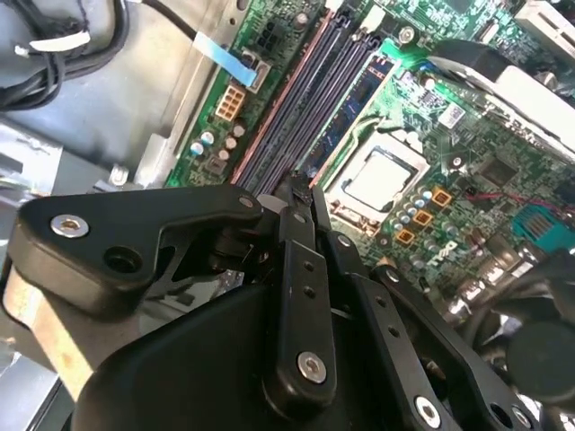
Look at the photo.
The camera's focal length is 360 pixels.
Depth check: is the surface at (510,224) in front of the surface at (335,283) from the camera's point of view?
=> No.
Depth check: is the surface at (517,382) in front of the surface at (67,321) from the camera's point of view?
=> No.
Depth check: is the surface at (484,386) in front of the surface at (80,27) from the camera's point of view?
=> Yes.
